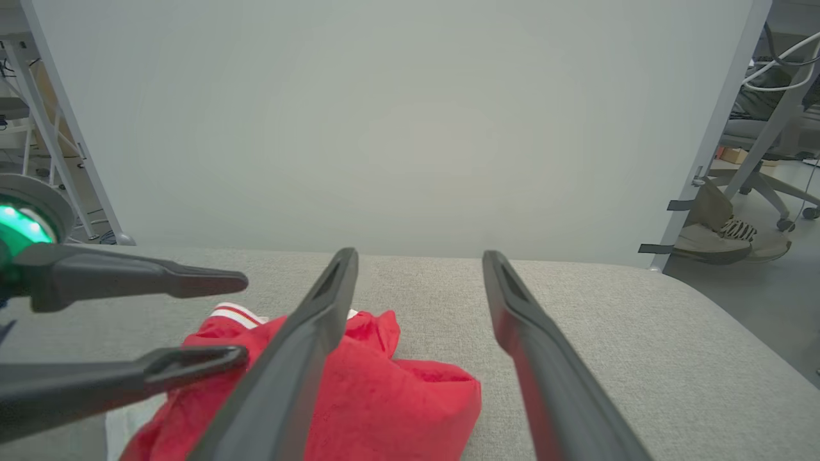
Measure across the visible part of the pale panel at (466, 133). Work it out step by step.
Actual span ≈ 116.6 cm
Edges: (83, 133), (703, 133)
Apparent span = 703 − 83 = 620 px
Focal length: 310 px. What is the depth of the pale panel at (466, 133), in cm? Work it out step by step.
Distance from the camera = focal length × actual span / apparent span = 310 × 116.6 / 620 = 58.3 cm
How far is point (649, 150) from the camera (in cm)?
52.6
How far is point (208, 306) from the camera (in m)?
0.309
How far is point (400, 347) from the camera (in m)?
0.266
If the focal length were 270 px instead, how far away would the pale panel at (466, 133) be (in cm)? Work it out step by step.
Distance from the camera = focal length × actual span / apparent span = 270 × 116.6 / 620 = 50.8 cm
